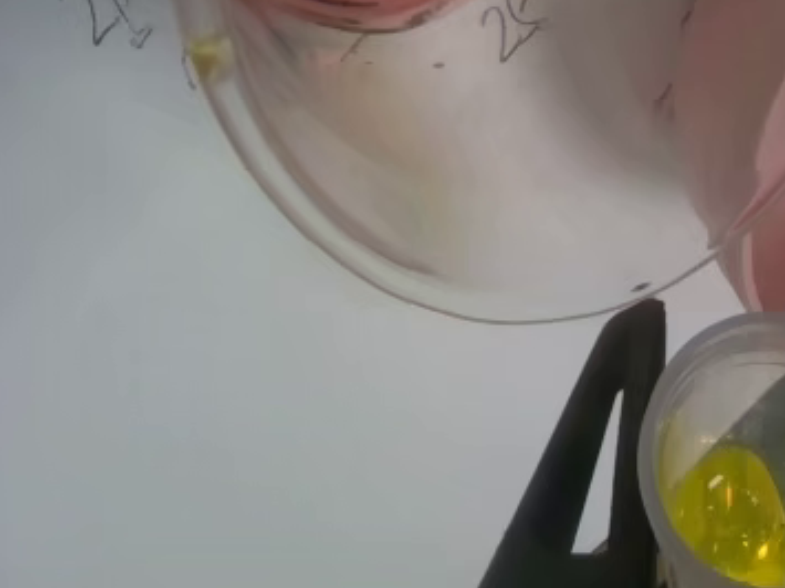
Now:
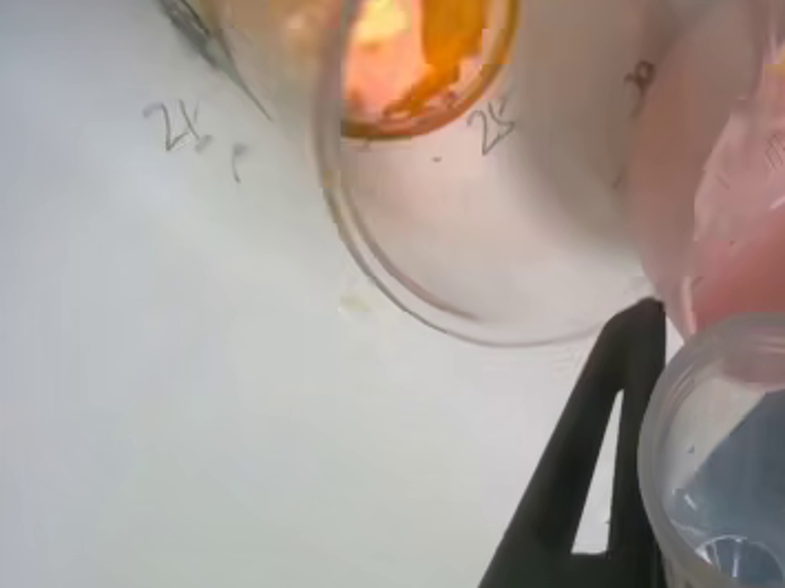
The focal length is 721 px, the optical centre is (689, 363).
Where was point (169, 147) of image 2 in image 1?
[97, 39]
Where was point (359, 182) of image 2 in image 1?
[346, 93]
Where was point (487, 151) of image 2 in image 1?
[505, 59]
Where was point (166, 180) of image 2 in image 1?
[99, 82]
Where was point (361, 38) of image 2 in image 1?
out of view
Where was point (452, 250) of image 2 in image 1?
[463, 181]
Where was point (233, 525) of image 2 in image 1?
[223, 488]
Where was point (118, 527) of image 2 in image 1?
[90, 490]
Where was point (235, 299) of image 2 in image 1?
[202, 234]
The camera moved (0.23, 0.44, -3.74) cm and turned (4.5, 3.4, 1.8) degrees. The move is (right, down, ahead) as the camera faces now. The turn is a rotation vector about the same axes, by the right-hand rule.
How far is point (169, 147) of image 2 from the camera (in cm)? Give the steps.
In image 1: (97, 39)
Lens distortion: too large to triangulate
Depth: about 16.7 cm
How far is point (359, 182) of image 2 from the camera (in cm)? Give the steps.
In image 1: (346, 93)
Lens distortion: small
Without the rotation = (346, 93) rotated by (-4.5, -3.4, -1.8) degrees = (294, 160)
Parallax in x = 294 - 359 = -65 px
Pixels from centre = 294 - 689 = -395 px
Depth = (focal length * move right - pixels from centre * move ahead) / parallax = (721 * 0.23 - (-395) * (-3.74)) / (-65) = (165.83 - 1477.3) / (-65) = -1311.47 / (-65) = 20.2 cm
